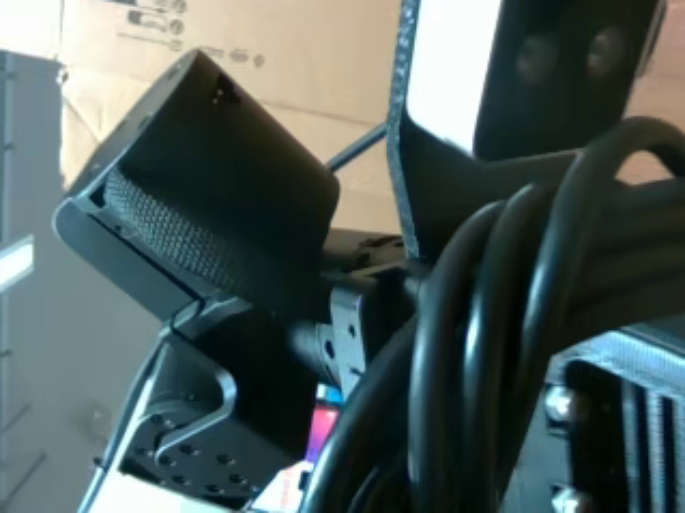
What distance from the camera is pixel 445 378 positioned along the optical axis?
0.08 m

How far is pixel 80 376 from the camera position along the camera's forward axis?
10.920 feet

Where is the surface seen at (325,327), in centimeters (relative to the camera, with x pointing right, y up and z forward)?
(-0.5, -2.1, 20.9)

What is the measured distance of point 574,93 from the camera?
0.14m

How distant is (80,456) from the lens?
3.42m

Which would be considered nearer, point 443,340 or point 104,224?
point 443,340

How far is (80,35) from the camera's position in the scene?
87.2 centimetres

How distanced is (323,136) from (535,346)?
2.670 ft

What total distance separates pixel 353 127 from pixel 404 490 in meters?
0.81

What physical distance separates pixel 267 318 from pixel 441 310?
14.4cm

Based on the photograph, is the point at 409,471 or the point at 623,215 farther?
the point at 623,215

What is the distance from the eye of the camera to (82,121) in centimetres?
89.3

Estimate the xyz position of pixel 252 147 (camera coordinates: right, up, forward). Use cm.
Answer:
(-2.5, 3.0, 19.5)

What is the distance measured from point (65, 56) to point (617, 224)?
90.0 centimetres

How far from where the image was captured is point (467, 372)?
0.08 m

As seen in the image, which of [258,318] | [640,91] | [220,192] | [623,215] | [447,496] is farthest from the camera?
[640,91]

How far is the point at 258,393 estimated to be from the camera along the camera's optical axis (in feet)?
0.74

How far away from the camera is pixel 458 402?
8.2 cm

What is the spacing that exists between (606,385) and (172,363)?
0.495ft

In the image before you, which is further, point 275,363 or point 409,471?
point 275,363

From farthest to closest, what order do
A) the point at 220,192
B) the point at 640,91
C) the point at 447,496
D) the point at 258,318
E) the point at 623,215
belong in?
the point at 640,91 > the point at 258,318 > the point at 220,192 > the point at 623,215 > the point at 447,496

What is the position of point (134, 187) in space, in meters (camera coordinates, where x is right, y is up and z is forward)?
(-0.053, 0.017, 0.179)
